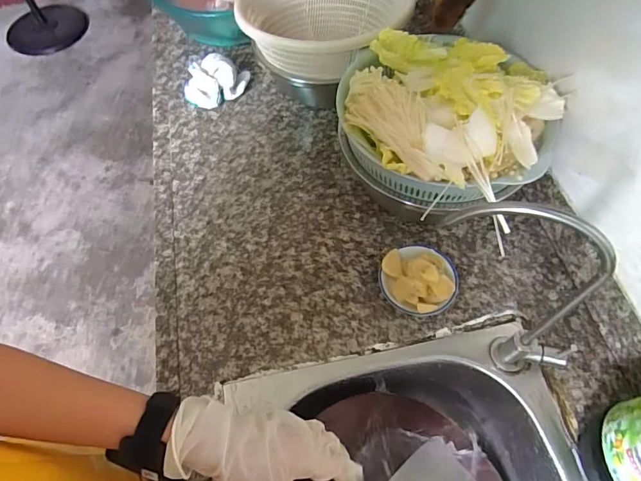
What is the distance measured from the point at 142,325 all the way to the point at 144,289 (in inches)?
4.60

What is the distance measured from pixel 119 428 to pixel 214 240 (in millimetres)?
308

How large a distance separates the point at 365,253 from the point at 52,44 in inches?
91.55

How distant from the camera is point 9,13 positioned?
2138mm

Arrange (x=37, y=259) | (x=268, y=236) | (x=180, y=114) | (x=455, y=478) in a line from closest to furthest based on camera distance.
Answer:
(x=455, y=478) < (x=268, y=236) < (x=180, y=114) < (x=37, y=259)

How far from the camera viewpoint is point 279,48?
0.583 metres

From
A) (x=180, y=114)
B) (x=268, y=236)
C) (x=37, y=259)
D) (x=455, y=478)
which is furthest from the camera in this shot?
(x=37, y=259)

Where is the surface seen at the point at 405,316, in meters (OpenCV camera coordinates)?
(0.107, 0.095, 0.533)

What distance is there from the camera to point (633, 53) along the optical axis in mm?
412

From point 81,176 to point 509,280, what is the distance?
5.388 feet

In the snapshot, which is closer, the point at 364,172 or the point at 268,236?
the point at 364,172

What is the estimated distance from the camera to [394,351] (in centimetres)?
50.8

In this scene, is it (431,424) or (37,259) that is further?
(37,259)

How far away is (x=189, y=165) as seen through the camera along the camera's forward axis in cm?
66.3

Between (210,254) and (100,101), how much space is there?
5.505 ft

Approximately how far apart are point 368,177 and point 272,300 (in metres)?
0.199

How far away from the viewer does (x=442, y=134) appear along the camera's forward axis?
0.457 meters

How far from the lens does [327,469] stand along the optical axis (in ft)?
1.272

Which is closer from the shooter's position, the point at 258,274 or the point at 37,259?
the point at 258,274

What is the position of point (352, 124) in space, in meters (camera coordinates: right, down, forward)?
(0.037, -0.134, 0.489)

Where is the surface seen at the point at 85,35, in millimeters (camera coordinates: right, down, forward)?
(-1211, -1059, 2190)

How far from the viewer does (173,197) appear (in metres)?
0.633

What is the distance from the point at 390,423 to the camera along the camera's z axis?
1.646 feet
